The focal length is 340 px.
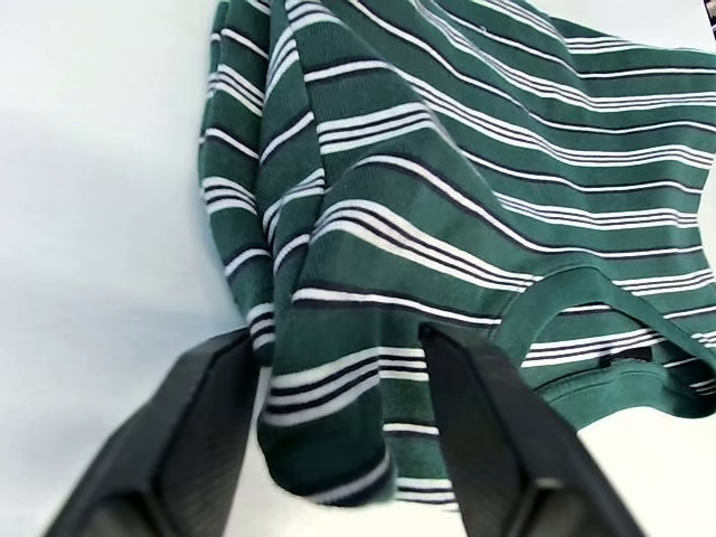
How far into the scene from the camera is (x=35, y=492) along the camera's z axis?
9.3 cm

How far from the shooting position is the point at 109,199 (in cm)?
10.4

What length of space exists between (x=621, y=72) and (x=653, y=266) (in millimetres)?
118

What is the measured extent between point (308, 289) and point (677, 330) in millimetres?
207

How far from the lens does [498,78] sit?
0.167 metres

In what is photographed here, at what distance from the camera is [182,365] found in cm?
7.1

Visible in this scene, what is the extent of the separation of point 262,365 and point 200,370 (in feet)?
0.074

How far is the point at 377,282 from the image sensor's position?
0.098 m

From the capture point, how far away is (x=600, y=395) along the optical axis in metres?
0.155

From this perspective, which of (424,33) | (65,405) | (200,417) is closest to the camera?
(200,417)

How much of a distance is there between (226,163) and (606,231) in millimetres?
188

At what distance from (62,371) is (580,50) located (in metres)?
0.286

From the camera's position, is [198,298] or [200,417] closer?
[200,417]

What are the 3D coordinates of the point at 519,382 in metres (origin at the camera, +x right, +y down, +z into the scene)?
(0.032, 0.017, 0.066)

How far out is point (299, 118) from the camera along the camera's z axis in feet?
0.358

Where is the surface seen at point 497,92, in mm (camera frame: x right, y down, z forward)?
(69, -97, 165)

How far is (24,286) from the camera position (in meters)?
0.094

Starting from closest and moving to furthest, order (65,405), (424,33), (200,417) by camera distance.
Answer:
(200,417)
(65,405)
(424,33)

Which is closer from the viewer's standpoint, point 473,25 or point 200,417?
point 200,417

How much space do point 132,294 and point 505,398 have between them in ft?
0.344

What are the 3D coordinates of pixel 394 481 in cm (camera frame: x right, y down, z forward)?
(1.0, 4.8, 8.7)

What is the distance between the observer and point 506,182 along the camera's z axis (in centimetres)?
15.5

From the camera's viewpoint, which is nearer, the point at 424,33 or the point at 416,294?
the point at 416,294
